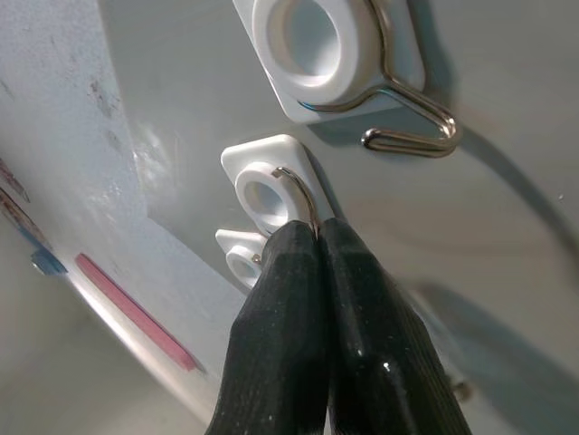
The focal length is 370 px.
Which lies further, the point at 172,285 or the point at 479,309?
the point at 172,285

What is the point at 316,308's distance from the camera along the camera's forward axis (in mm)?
64

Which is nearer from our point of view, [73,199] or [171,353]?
[73,199]

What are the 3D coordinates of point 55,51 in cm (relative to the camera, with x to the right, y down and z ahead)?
(-13.5, -9.5, 21.5)

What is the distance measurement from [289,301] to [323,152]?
0.061 metres

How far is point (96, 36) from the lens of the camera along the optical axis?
16.9 centimetres

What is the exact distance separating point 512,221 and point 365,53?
0.053m

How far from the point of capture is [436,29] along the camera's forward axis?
0.241ft

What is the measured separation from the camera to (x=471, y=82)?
7.5 cm

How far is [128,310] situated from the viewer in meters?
0.585

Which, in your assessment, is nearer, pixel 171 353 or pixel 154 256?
pixel 154 256

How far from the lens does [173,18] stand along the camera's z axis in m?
0.119

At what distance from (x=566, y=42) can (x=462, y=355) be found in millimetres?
107

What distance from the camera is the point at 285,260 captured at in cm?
7.3

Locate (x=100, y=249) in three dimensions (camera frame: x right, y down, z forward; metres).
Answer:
(-0.241, 0.047, 0.475)

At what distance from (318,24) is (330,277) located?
0.057 meters

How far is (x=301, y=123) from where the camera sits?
106 millimetres

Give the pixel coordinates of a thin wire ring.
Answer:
(304,194)
